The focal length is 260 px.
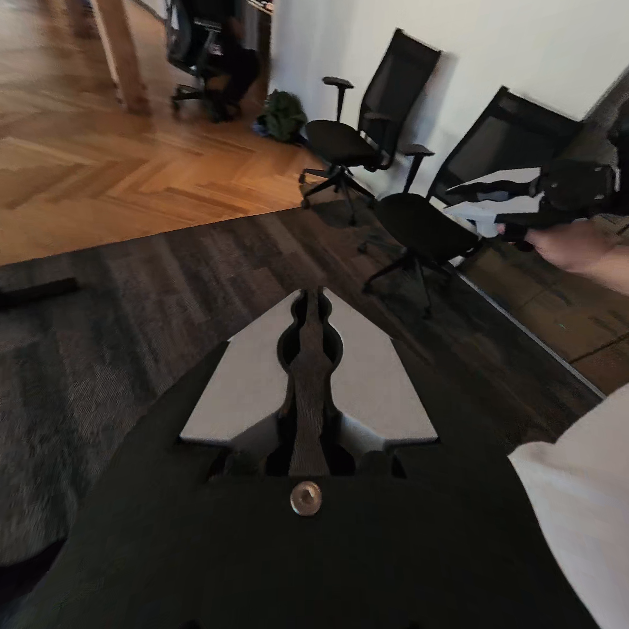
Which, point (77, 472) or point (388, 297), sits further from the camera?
point (388, 297)

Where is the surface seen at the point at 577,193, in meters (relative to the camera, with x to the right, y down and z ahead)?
(0.290, -0.133, 0.290)

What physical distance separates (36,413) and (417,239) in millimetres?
1722

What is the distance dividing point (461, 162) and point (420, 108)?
0.576m

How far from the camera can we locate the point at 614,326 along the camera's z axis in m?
1.414

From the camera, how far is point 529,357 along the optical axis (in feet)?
5.357

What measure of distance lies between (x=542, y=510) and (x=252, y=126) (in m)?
3.417

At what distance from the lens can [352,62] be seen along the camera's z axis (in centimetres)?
200.3

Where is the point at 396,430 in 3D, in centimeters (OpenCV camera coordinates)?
(2.1, 2.9, 6.6)

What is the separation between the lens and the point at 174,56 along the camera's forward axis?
2276 millimetres

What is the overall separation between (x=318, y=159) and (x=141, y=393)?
2.587m

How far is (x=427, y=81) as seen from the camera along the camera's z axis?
164.0 centimetres

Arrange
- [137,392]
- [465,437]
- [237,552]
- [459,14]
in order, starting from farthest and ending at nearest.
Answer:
1. [459,14]
2. [137,392]
3. [465,437]
4. [237,552]

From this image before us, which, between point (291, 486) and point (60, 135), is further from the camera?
point (60, 135)

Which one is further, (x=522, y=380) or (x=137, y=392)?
(x=522, y=380)

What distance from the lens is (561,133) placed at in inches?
47.57

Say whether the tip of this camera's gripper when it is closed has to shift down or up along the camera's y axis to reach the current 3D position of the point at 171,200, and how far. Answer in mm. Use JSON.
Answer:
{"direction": "up", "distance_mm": 751}

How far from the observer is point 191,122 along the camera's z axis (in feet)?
8.260

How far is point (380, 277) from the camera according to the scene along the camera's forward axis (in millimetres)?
1771

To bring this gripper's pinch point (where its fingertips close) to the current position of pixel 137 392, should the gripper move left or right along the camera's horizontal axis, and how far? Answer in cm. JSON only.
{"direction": "left", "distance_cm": 70.5}

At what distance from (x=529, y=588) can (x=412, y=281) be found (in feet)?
6.285

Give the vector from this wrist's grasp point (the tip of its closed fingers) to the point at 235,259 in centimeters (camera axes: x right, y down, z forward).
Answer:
(-47.3, -31.2, 142.8)

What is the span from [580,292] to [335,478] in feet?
6.788

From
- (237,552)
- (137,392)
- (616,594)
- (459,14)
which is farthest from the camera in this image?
(459,14)

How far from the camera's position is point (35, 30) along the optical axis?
3095 mm

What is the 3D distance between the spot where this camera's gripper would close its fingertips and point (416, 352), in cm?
145.0

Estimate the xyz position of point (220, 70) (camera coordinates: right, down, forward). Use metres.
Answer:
(-0.842, -2.180, 2.359)
